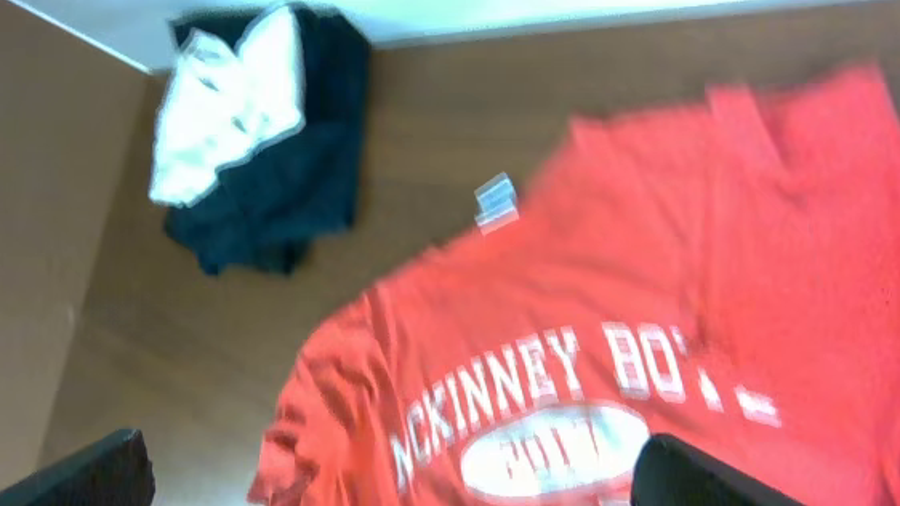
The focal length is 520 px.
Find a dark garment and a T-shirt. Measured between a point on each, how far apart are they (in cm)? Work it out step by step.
Dark garment: at (281, 199), depth ≈ 53.7 cm
T-shirt: at (679, 306), depth ≈ 35.5 cm
Difference across the image ≈ 32.7 cm
Depth difference = 53.7 - 35.5 = 18.2 cm
Straight-line distance = sqrt(difference across the image^2 + depth difference^2) = sqrt(32.7^2 + 18.2^2) = 37.4 cm
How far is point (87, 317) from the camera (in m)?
0.83
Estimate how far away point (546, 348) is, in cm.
40.1
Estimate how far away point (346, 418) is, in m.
0.49
